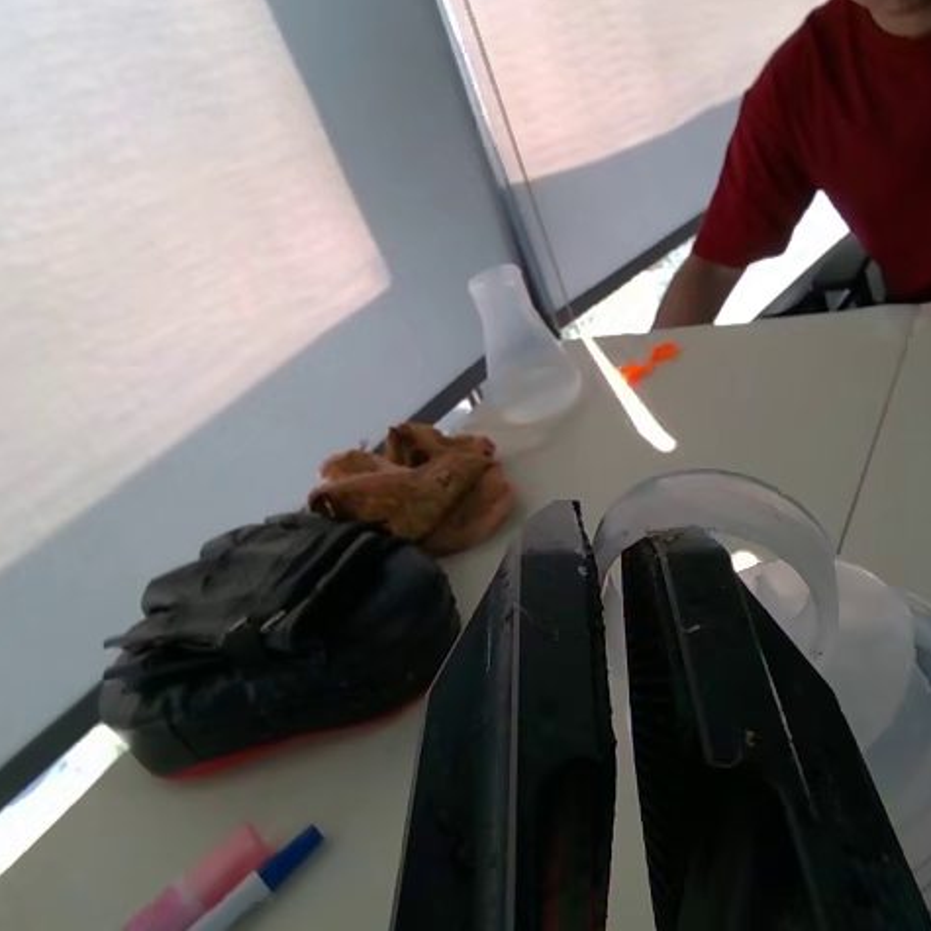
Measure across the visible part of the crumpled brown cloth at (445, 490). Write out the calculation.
Actual span ≈ 13.9 cm
Endpoints: (344, 452), (513, 516)
Span in the image = √((513 - 344)² + (516 - 452)²) = 181 px
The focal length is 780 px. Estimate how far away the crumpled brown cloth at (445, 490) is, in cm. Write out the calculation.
Depth = focal length · actual span / span in the image = 780 · 13.9 / 181 = 59.9 cm
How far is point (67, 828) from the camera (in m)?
0.484
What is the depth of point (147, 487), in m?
0.758
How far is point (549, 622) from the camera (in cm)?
7.2
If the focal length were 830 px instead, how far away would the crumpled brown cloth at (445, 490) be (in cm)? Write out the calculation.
Depth = focal length · actual span / span in the image = 830 · 13.9 / 181 = 63.7 cm
